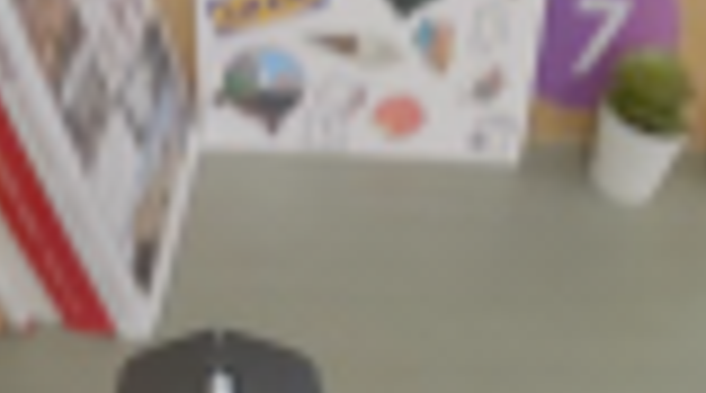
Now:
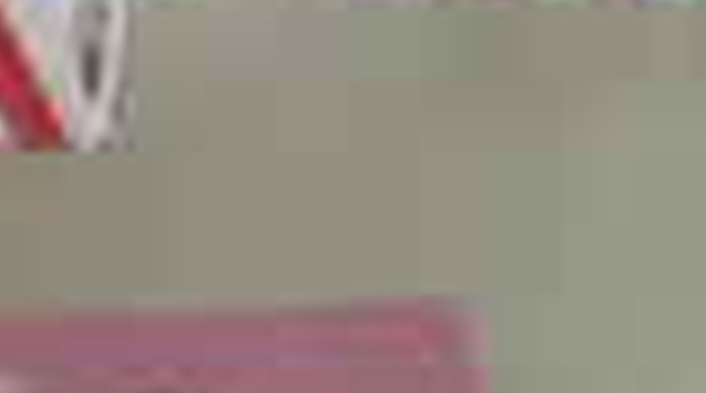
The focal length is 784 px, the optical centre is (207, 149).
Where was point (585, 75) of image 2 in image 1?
[649, 290]
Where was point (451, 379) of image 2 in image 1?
out of view
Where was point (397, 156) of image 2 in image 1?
[447, 375]
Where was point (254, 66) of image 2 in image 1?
[312, 266]
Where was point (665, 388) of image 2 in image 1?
out of view
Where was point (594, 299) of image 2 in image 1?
out of view
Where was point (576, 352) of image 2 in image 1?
out of view
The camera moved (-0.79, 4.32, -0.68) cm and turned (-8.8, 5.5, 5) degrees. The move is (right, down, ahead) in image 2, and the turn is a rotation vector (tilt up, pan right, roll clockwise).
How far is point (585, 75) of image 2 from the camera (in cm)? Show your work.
Same point in image 1: (649, 290)
Lens distortion: too large to triangulate
Estimated depth ≈ 44.0 cm
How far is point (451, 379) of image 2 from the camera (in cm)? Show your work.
Same point in image 1: out of view, so can't triangulate
Estimated depth ≈ 32.0 cm
